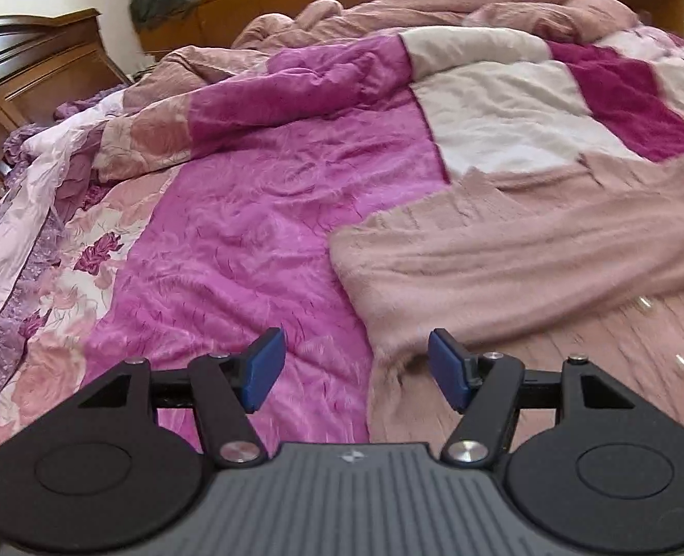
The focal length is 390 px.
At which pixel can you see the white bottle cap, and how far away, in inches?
Not in view

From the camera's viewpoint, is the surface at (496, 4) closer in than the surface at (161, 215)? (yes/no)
No

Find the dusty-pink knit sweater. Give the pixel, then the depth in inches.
(536, 243), 12.3 inches

